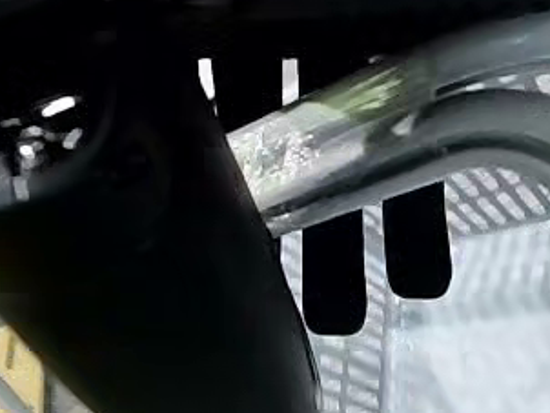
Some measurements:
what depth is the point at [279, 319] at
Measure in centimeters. 7.1 cm
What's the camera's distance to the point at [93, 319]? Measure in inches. 2.4 in
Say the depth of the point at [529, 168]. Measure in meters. 0.073 m
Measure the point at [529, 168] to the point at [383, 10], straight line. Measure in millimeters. 31 mm
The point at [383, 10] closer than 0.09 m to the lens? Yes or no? Yes
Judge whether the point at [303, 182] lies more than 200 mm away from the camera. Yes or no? No
